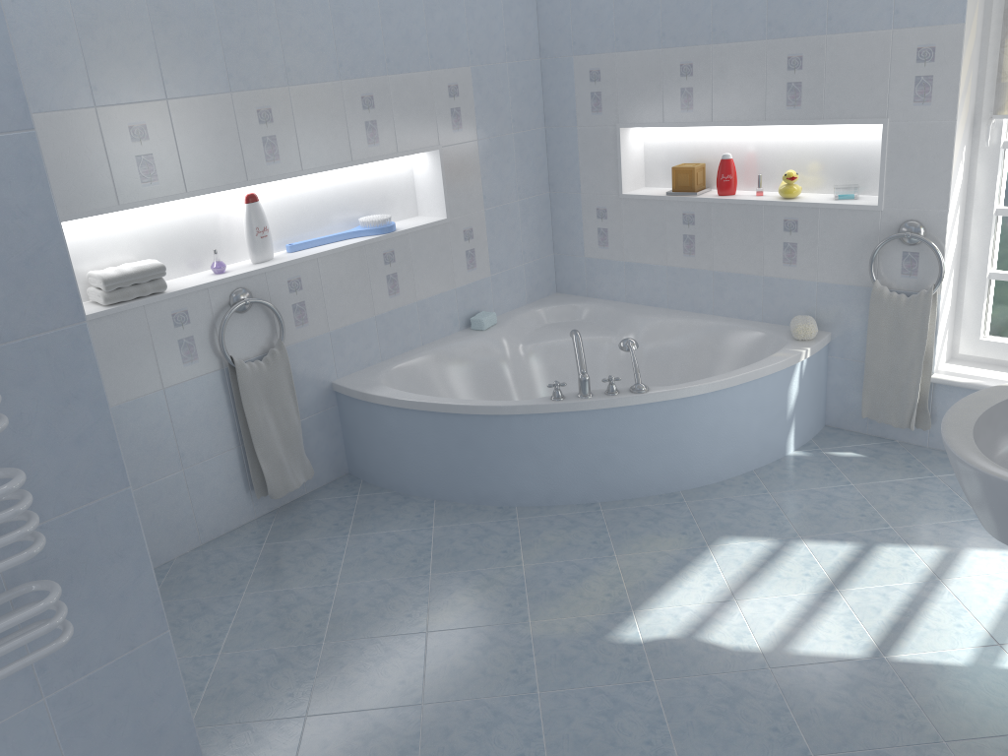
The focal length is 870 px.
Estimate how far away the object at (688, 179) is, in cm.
415.3
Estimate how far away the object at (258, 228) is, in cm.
351.0
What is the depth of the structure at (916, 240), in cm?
347.4
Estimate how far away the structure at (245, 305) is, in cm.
341.7
